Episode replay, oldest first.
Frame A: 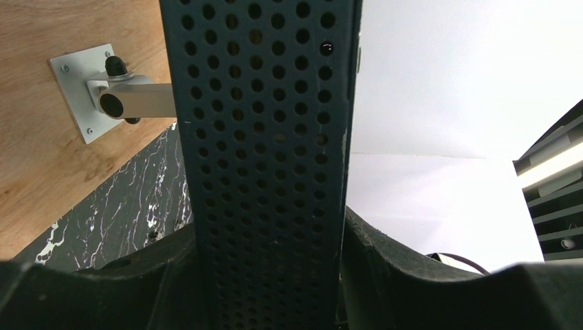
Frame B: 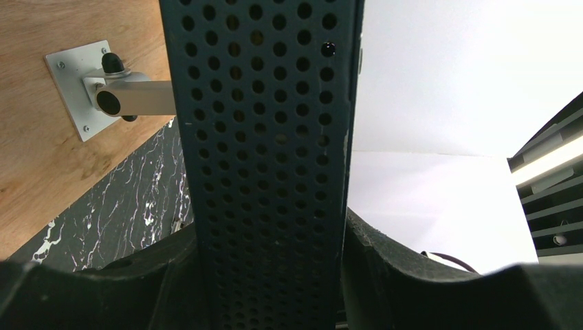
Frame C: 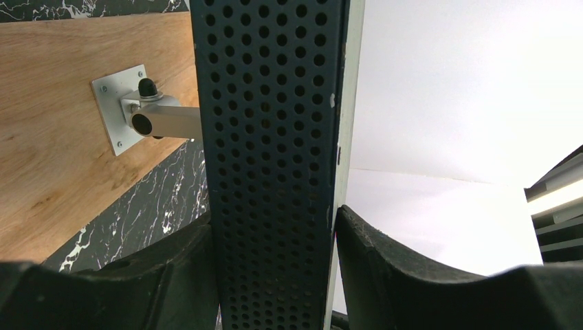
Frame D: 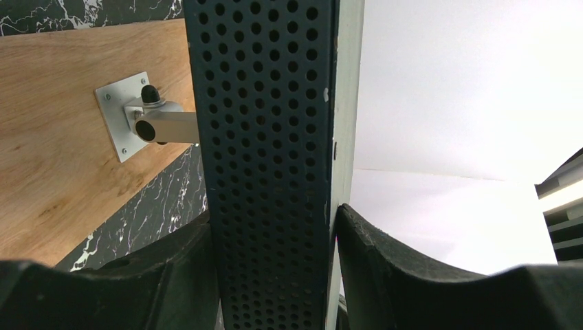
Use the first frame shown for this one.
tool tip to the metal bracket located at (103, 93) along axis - 0.182 meters
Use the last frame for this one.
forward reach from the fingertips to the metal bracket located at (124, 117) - 0.222 meters
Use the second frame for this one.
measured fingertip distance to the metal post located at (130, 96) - 0.251 meters
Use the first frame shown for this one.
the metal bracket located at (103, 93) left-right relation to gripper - left
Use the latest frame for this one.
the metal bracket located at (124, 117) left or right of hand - left
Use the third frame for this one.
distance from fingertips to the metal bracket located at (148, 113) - 0.274 meters
